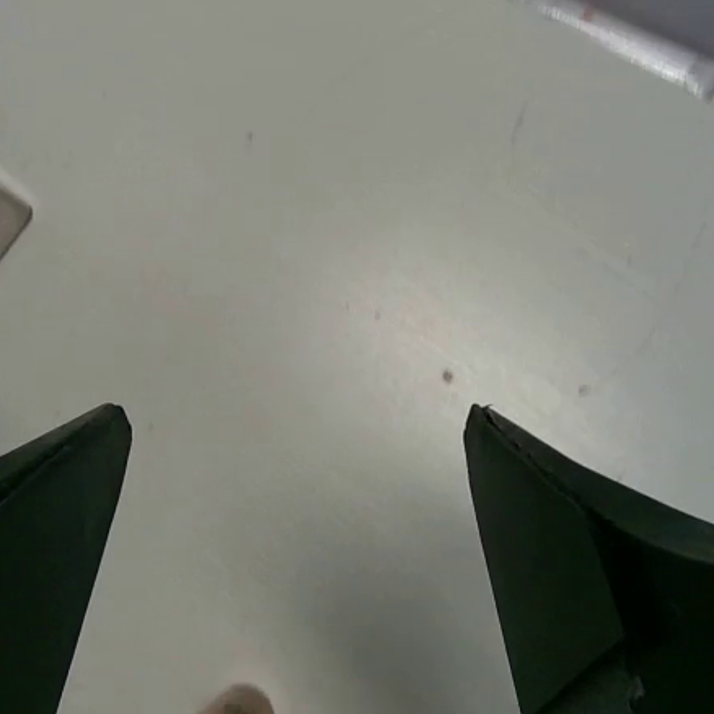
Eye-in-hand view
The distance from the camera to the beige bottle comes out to 33.7cm.
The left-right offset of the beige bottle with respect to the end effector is 3.7cm left.
